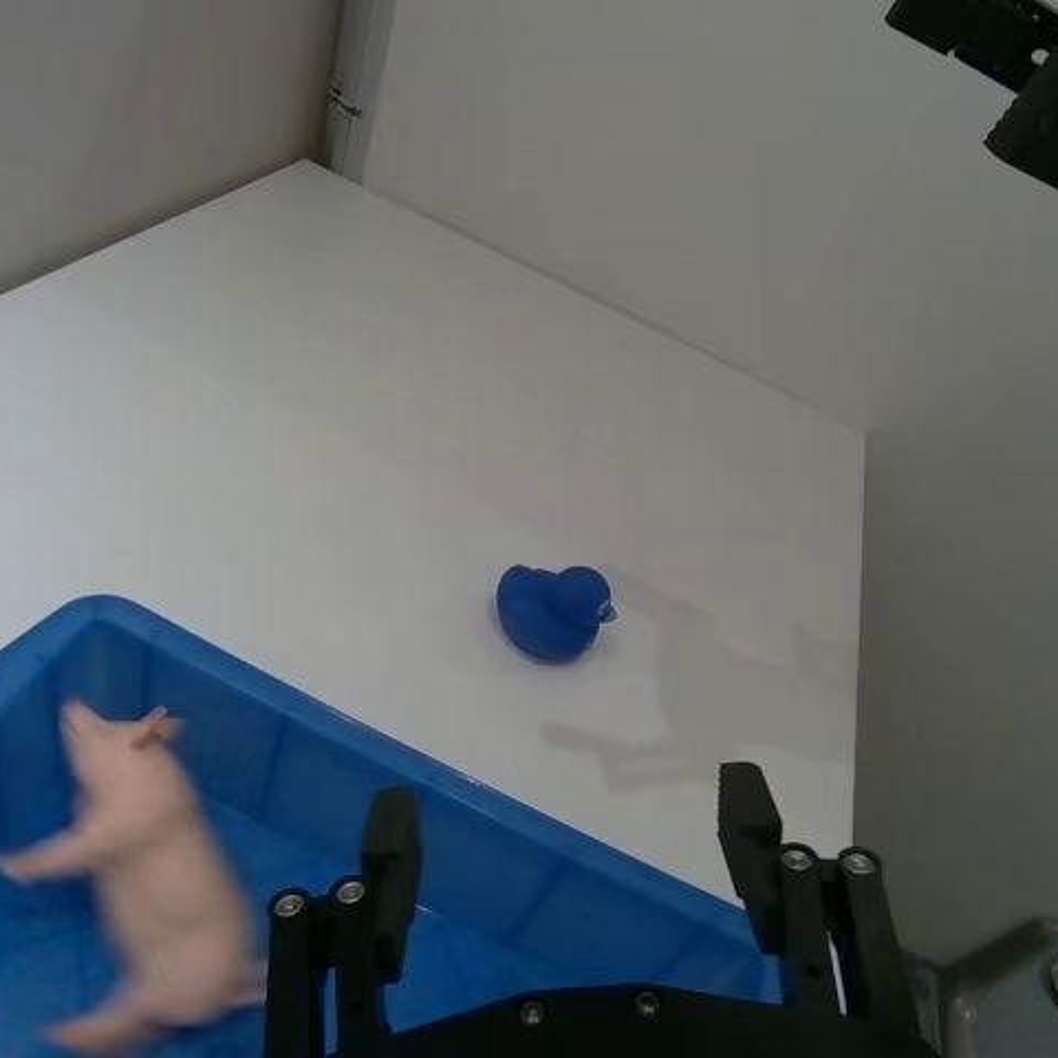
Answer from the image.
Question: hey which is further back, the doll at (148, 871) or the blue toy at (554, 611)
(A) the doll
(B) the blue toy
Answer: B

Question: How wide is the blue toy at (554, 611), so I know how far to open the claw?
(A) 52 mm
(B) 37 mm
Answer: A

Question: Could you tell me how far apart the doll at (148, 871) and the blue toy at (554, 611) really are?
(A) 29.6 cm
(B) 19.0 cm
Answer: B

